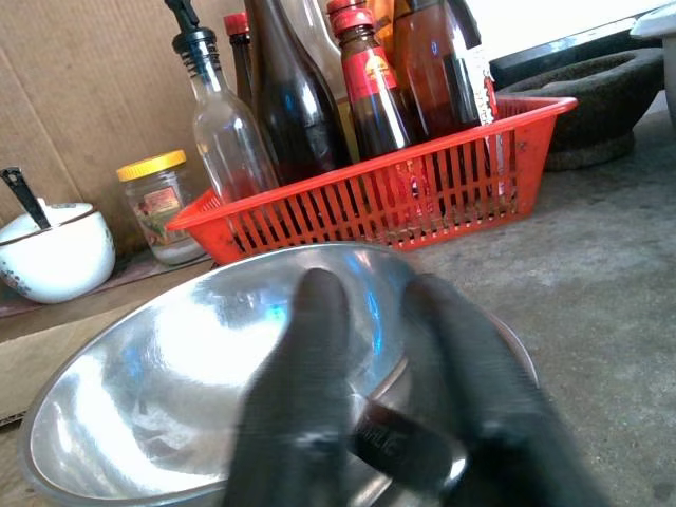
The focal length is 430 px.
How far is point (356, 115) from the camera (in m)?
0.334
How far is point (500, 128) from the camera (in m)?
0.287
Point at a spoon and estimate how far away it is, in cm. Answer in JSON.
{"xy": [24, 198], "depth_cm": 40.3}
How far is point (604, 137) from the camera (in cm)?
39.4
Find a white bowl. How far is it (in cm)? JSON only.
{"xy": [53, 264], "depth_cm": 45.1}
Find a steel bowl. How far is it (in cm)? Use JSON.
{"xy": [130, 427], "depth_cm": 16.3}
